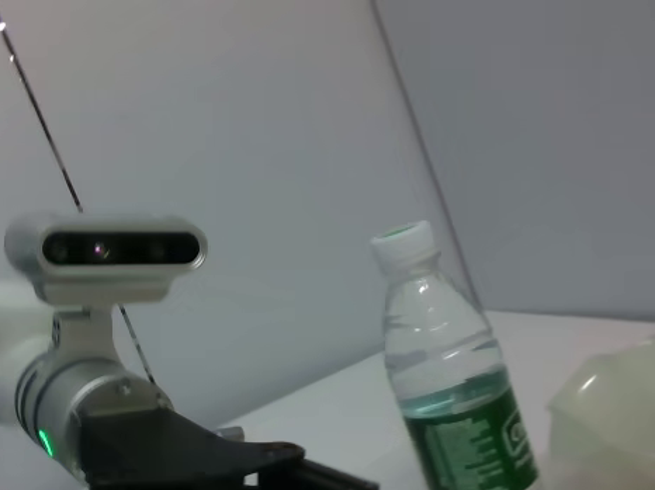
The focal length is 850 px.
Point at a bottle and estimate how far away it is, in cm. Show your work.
Location: (447, 372)
Opposite edges: (400, 404), (506, 371)
Apparent size = sqrt((506 - 400)**2 + (404 - 371)**2) = 111 px
True size ~ 5.7 cm
Depth = focal length * true size / apparent size = 850 * 5.7 / 111 = 43.6 cm
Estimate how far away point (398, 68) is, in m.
0.881
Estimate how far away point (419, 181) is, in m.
0.913
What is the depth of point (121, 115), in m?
0.837
